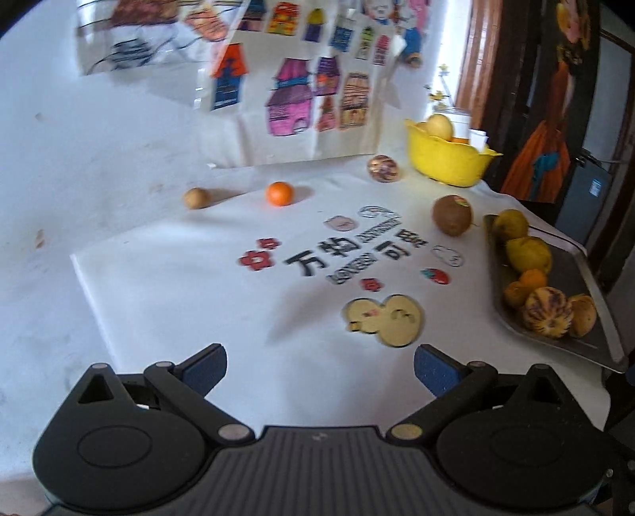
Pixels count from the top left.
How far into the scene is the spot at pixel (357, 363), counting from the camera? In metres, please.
0.190 m

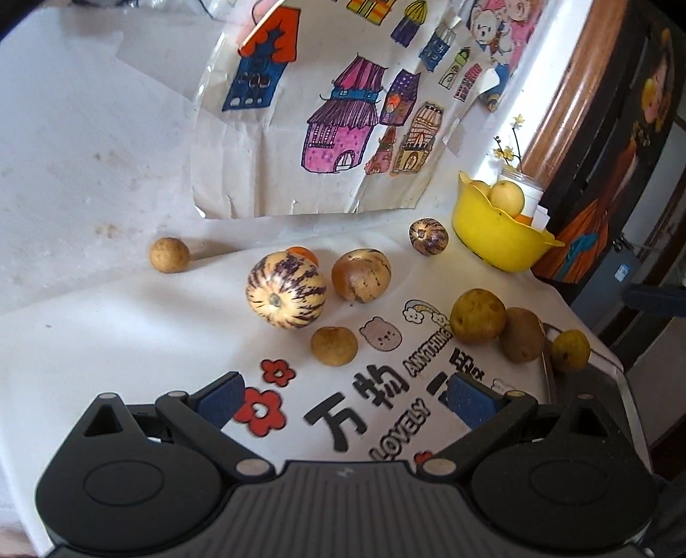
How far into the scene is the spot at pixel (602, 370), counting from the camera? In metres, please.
0.356 m

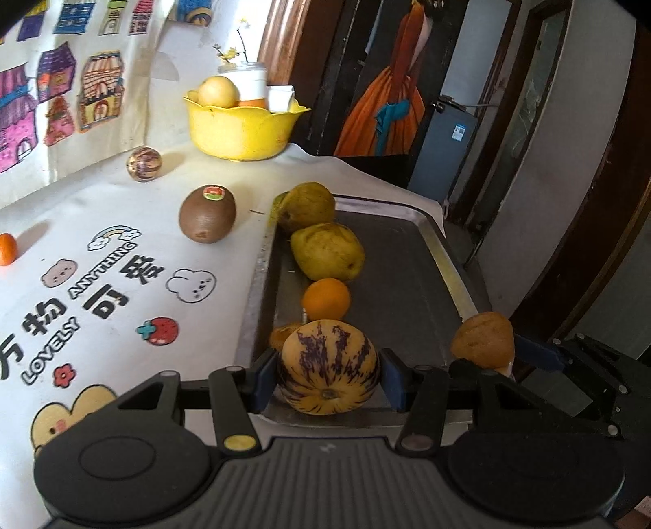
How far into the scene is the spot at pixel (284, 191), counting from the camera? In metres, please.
0.396 m

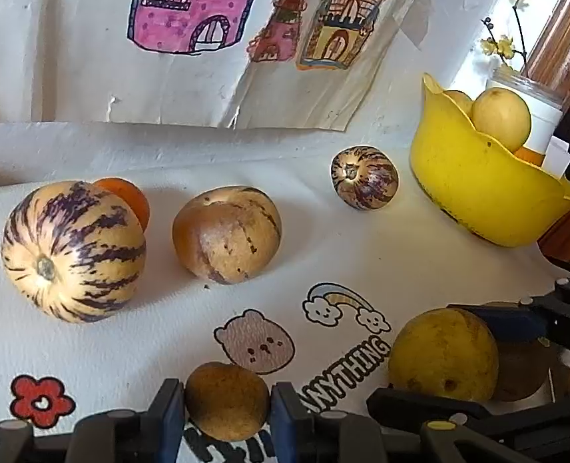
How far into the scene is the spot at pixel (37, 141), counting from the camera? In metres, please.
0.216 m

